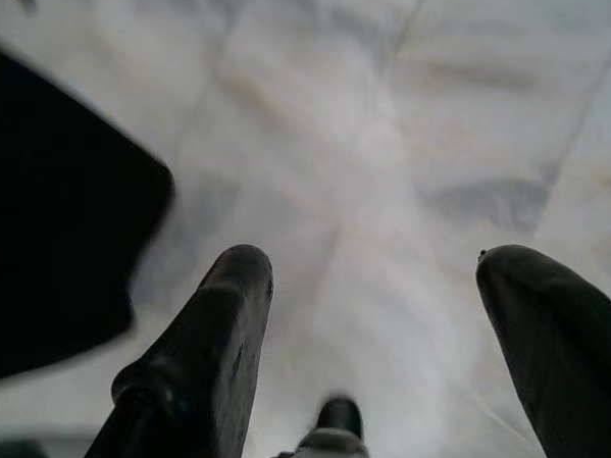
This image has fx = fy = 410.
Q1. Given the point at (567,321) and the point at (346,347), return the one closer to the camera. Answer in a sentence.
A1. Checking the point at (567,321) against the point at (346,347), the one with less depth is the point at (567,321).

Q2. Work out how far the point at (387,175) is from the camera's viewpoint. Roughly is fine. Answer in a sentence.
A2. The point at (387,175) is at a depth of 69 cm.

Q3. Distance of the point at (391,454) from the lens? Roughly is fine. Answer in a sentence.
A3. As far as I can tell, the point at (391,454) is 61 cm from the camera.

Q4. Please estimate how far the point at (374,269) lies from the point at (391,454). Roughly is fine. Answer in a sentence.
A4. The vector from the point at (374,269) to the point at (391,454) has a length of 28 cm.

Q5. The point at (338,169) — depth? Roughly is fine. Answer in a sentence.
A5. The point at (338,169) lies at roughly 70 cm from the camera.

